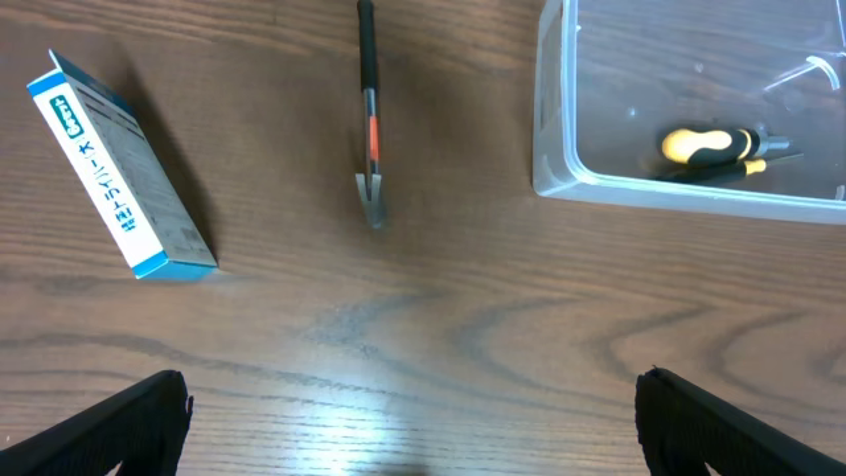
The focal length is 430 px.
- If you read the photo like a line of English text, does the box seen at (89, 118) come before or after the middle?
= before
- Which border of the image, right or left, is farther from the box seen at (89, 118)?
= right
